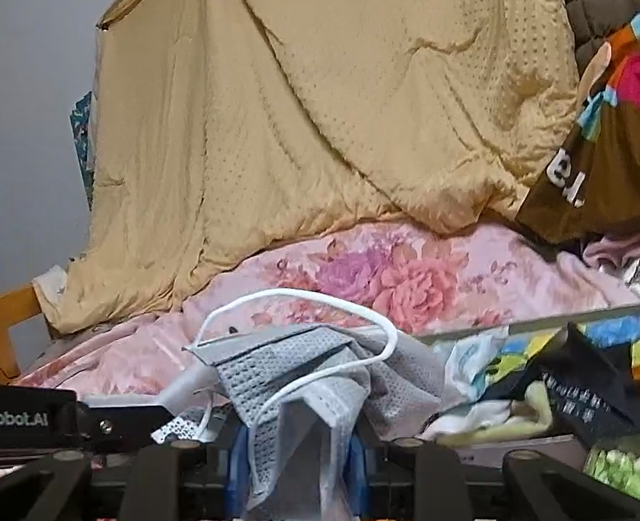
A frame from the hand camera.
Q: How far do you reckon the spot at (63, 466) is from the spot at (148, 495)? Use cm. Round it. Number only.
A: 2
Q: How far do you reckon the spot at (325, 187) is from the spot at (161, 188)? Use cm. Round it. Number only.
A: 43
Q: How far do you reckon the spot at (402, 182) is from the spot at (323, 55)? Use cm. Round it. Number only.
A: 43
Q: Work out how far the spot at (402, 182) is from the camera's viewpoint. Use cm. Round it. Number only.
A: 96
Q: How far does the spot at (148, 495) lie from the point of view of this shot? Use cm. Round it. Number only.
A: 7
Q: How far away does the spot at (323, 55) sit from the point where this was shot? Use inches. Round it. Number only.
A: 47
